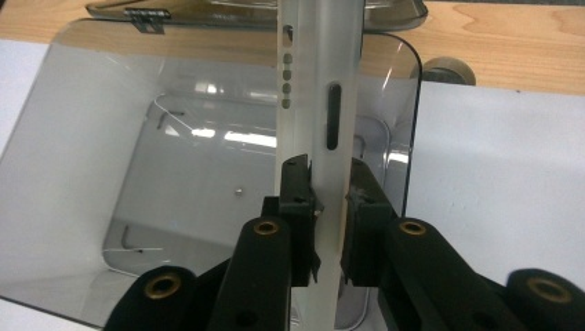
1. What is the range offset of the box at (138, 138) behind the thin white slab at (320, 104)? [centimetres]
approximately 20.7 centimeters
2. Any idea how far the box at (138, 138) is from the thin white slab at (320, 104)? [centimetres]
approximately 25.6 centimeters
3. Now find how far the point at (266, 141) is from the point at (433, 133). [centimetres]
approximately 13.4 centimeters
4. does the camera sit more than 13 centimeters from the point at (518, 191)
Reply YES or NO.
YES
